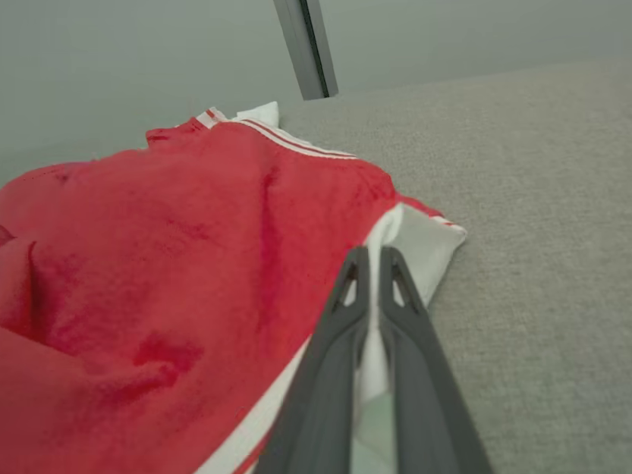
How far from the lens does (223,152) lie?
0.685 feet

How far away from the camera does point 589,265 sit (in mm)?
143

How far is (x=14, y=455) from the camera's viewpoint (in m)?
0.131

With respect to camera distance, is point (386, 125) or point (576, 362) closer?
point (576, 362)

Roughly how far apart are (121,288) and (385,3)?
1.817 feet

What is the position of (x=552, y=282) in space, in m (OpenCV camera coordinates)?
(0.099, 0.019, 0.142)

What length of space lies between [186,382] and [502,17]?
0.626 meters

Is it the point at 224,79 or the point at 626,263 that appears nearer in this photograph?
the point at 626,263

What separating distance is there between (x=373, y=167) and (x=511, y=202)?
3.00 inches

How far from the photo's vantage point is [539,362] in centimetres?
12.2

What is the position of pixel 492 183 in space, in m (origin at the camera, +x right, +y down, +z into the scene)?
(0.098, -0.030, 0.194)

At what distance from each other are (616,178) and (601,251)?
58 millimetres

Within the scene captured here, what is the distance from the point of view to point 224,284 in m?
0.149

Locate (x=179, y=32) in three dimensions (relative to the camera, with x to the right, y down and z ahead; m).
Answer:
(-0.209, -0.317, 0.611)

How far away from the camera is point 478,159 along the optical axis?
0.213 m

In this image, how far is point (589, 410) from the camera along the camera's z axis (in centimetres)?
10.7

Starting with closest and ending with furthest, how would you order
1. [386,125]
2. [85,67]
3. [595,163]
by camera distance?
[595,163], [386,125], [85,67]

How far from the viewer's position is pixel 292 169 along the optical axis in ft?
0.663

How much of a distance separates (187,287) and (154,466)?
0.061 m

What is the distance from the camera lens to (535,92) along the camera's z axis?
26.6 cm

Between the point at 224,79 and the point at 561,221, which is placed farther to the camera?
the point at 224,79

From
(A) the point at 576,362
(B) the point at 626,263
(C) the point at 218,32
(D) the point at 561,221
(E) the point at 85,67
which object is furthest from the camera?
(E) the point at 85,67

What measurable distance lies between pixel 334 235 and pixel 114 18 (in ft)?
2.090
